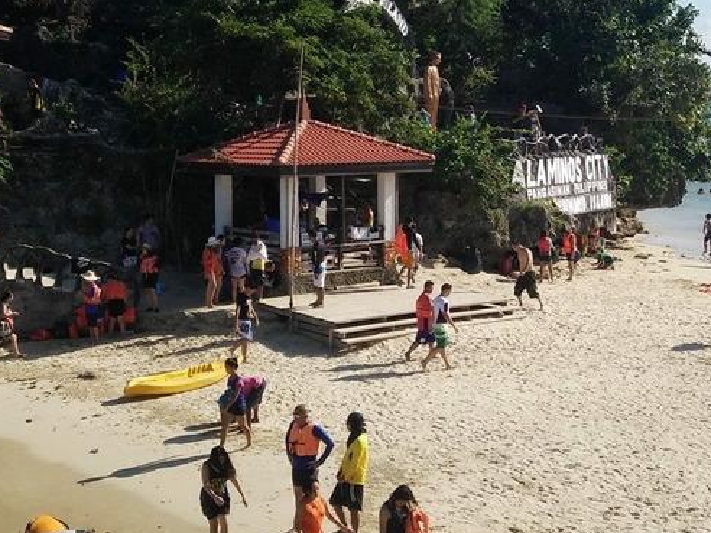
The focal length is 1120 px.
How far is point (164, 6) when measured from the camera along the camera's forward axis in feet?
122

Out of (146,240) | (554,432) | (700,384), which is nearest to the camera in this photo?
(554,432)

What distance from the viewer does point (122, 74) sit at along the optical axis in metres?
36.1

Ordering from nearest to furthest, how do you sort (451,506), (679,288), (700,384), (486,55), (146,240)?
(451,506)
(700,384)
(146,240)
(679,288)
(486,55)

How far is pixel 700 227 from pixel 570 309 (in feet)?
123

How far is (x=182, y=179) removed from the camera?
93.6 ft

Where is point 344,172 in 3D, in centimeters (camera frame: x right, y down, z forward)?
(-27, -208, 2473)

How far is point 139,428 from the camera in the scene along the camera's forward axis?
1747cm

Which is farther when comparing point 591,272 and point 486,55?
point 486,55

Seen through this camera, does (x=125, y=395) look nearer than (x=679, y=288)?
Yes

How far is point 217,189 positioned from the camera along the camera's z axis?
1001 inches

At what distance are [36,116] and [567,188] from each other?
16.5 meters

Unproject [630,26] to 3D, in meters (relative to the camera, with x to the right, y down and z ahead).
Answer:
(10.82, -9.55, 45.41)

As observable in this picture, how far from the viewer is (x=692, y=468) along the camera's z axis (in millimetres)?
15840

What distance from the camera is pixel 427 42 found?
3883cm

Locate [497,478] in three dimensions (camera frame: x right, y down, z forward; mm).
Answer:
(1850, 2797, 15210)

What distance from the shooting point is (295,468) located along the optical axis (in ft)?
41.5

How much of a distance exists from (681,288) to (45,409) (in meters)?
19.0

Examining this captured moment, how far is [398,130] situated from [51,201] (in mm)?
9186

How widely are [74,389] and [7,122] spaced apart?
13913mm

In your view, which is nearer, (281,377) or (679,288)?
(281,377)

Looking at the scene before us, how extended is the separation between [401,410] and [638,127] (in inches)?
1143

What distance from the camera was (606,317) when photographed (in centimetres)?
2541
